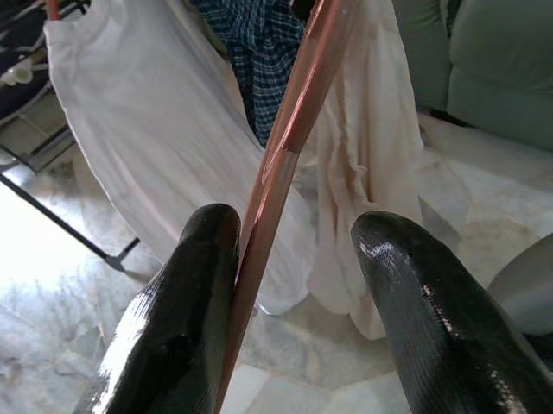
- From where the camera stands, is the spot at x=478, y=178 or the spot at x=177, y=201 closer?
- The spot at x=177, y=201.
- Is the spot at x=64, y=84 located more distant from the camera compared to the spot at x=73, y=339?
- No.
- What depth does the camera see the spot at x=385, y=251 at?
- 8.0 cm.
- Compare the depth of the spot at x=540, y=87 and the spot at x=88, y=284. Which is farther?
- The spot at x=88, y=284.
